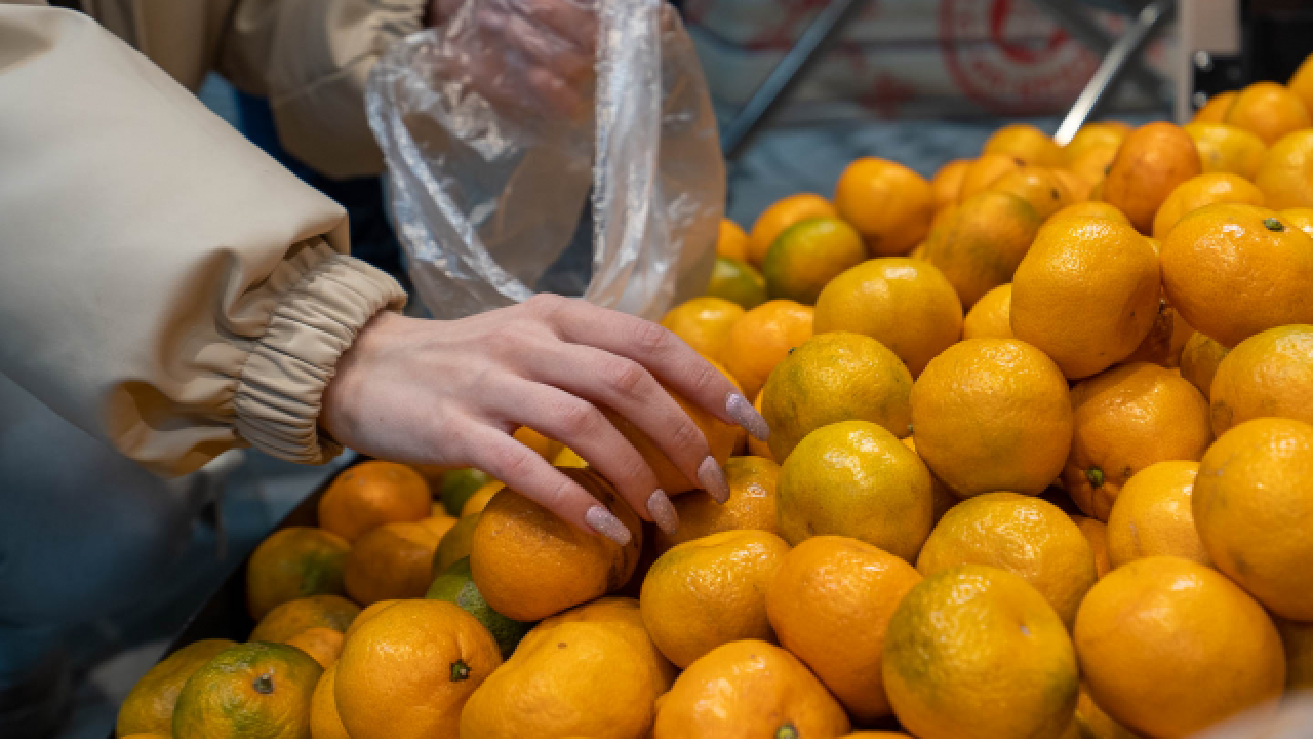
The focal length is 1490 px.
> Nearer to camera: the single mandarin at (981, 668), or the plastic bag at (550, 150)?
single mandarin
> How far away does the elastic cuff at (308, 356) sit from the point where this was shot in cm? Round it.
55
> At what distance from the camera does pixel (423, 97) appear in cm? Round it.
79
